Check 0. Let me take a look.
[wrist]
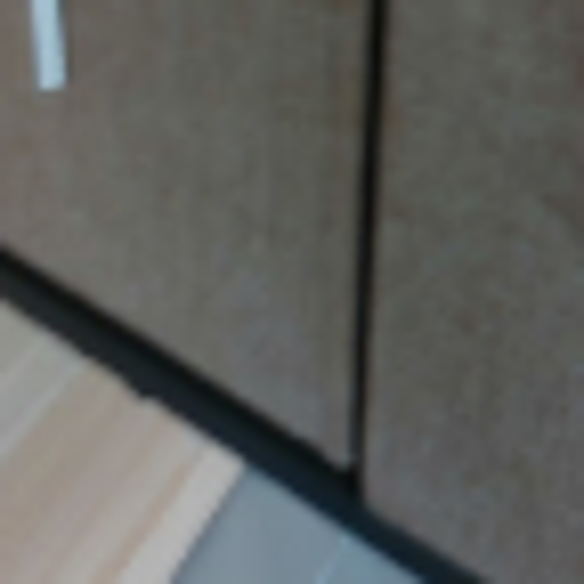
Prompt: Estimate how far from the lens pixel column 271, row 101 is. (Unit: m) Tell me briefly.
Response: 0.307 m, roughly.

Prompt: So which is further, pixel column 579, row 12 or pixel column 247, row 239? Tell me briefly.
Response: Pixel column 247, row 239.

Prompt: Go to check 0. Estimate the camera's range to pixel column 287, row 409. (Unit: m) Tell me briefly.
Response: Maybe 0.355 m.

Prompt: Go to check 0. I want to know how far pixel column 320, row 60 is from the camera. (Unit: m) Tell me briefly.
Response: Roughly 0.291 m from the viewpoint.

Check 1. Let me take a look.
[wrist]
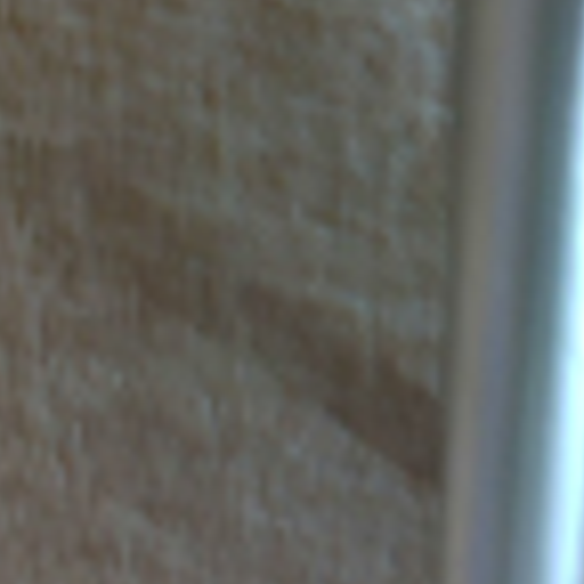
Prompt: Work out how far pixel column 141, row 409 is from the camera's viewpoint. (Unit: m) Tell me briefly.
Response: Its depth is about 0.132 m.

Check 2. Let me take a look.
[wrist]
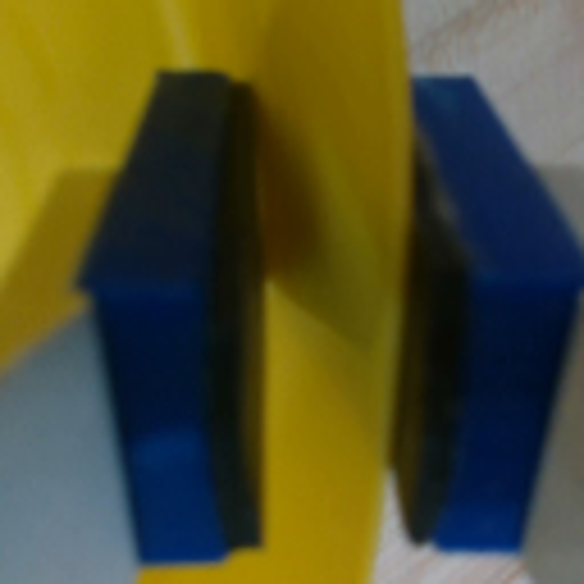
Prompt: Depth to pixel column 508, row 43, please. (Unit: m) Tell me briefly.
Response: Looks like 0.157 m.

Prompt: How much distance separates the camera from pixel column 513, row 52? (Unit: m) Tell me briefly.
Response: Depth: 0.158 m.

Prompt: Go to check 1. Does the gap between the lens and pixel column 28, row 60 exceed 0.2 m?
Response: No

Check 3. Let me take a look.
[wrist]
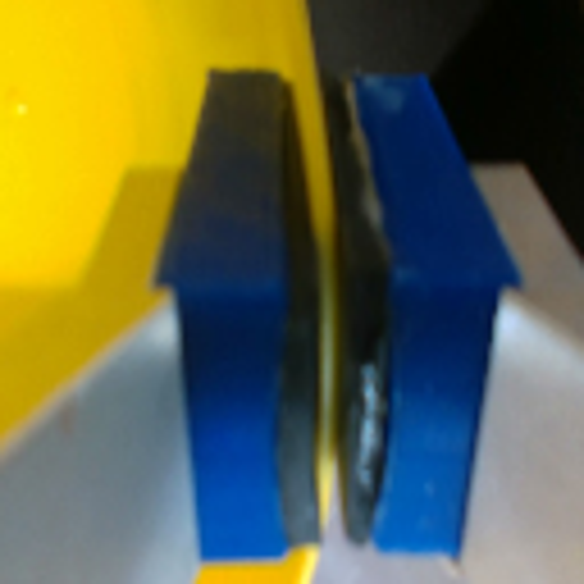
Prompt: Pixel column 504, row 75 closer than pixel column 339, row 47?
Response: Yes

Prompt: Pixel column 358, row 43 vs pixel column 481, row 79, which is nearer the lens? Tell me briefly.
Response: Pixel column 481, row 79 is closer.

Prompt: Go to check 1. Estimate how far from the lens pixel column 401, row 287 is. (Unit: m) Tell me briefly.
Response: 0.109 m or so.

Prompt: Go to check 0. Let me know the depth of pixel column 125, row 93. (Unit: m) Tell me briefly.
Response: About 0.344 m.

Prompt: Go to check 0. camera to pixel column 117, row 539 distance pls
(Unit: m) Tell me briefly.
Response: Looks like 0.664 m.

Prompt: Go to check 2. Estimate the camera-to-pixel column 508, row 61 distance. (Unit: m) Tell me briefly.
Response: I'd estimate 0.158 m.

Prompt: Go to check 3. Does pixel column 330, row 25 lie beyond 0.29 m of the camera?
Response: Yes

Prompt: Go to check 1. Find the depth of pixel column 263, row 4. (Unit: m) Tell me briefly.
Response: It's 0.097 m away.

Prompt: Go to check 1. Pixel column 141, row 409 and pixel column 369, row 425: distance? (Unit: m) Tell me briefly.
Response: I'd say 0.031 m.

